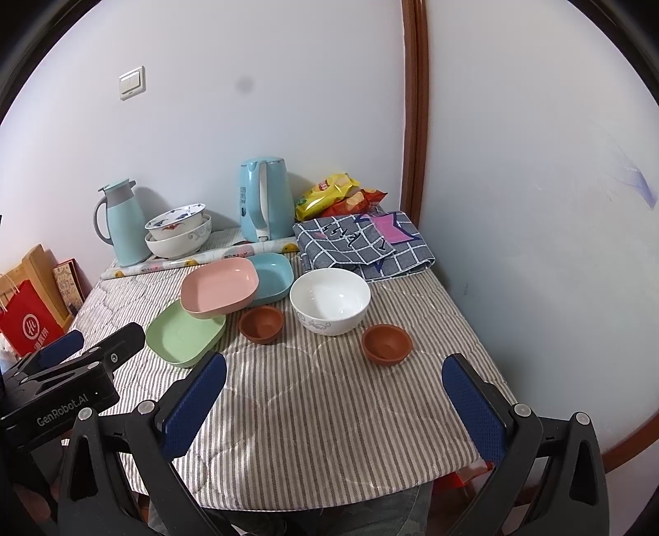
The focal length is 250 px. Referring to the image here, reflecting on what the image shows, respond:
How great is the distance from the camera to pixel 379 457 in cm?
24.1

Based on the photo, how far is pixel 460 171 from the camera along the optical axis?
0.516 metres

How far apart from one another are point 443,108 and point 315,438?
2.416ft

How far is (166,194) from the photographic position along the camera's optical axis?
60.4 centimetres

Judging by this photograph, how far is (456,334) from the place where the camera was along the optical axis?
1.266 feet

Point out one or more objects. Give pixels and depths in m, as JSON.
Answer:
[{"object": "pink plate", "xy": [220, 287], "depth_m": 0.436}, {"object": "green plate", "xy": [181, 334], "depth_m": 0.380}, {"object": "white bowl", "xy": [330, 299], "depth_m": 0.428}]

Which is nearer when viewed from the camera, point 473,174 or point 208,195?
point 473,174

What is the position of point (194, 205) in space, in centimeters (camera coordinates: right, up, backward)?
(-40.7, 21.8, -63.1)

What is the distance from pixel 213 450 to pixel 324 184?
0.638m

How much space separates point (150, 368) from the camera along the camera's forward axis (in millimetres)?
321

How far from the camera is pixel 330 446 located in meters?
0.254

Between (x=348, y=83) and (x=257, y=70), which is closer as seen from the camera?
(x=257, y=70)

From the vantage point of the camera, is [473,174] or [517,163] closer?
[517,163]

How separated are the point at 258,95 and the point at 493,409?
0.744 metres

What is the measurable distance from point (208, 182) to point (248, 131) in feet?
0.603

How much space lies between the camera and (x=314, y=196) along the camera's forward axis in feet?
2.083

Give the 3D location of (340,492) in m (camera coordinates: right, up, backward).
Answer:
(0.007, -0.233, -0.207)

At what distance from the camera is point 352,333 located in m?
0.394
